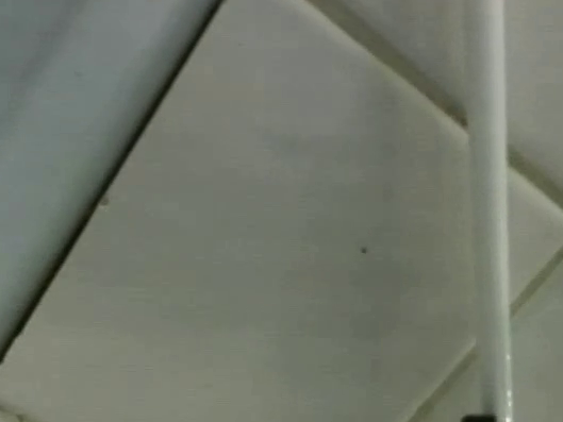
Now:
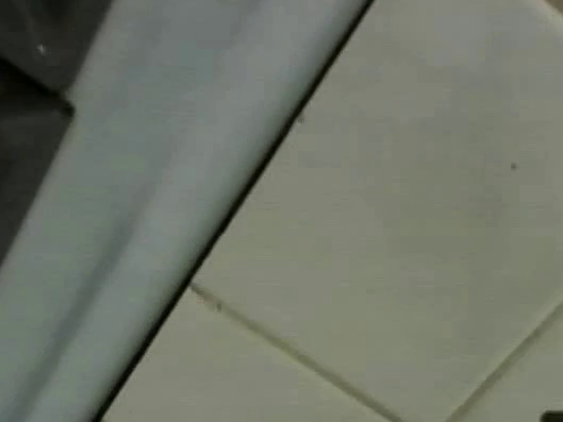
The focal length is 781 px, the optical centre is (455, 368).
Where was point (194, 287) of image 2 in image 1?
out of view
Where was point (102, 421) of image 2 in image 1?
out of view
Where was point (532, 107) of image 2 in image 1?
[382, 184]
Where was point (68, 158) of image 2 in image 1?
out of view
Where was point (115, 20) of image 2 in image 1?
out of view
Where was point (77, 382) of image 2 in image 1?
out of view
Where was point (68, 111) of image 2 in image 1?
out of view
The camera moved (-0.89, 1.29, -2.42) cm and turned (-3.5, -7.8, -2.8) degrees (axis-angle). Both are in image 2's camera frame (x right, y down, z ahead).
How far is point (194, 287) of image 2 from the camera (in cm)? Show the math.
In image 1: out of view, so can't triangulate
Depth by eye ≈ 20.8 cm
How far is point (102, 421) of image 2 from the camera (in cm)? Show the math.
In image 1: out of view, so can't triangulate
Depth by eye ≈ 23.6 cm
